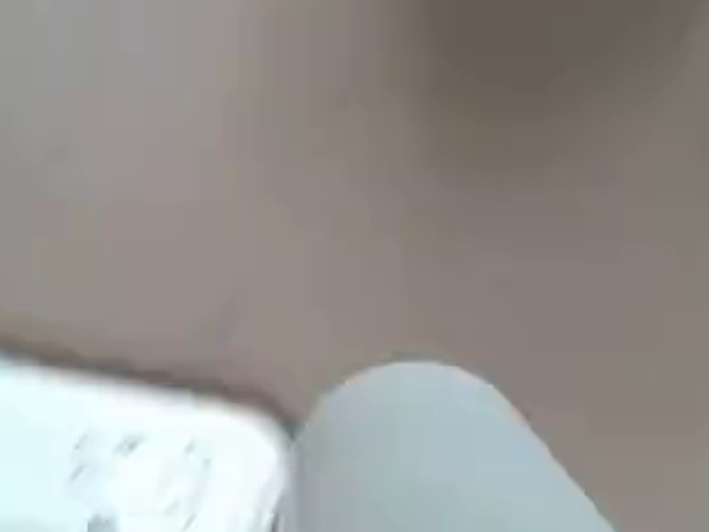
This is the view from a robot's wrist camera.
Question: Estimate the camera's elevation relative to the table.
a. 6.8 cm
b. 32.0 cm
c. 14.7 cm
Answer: b

